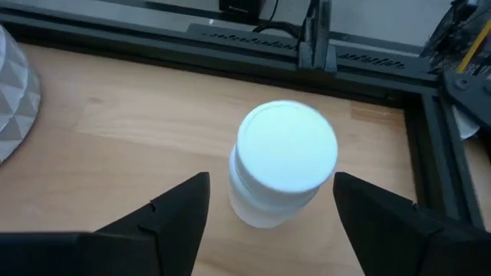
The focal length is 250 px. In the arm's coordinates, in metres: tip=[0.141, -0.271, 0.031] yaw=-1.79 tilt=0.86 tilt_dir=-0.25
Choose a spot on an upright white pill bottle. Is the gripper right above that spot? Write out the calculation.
Upright white pill bottle: pixel (283, 162)
Spot straight below the gripper: (270, 181)
Gap right in the picture ≈ 0.000 m
Gap up in the picture ≈ -0.005 m (measured parallel to the ground, though from here the point appears above the landing spot)
Picture right, in the arm's axes = (cos(yaw), sin(yaw)) = (cos(-1.79), sin(-1.79)) = (-0.217, -0.976)
Picture up, in the arm's axes = (-sin(yaw), cos(yaw)) = (0.976, -0.217)
Move = gap right × picture right + gap up × picture up = 0.000 × (-0.217, -0.976) + (-0.005) × (0.976, -0.217) = (-0.005, 0.001) m
Goal = tip + move = (0.141, -0.271) + (-0.005, 0.001) = (0.136, -0.270) m
Distance to move = √((-0.005)² + 0.001²) = 0.005 m
Lined up (within 0.02 m)? 0.005 < 0.02, so yes
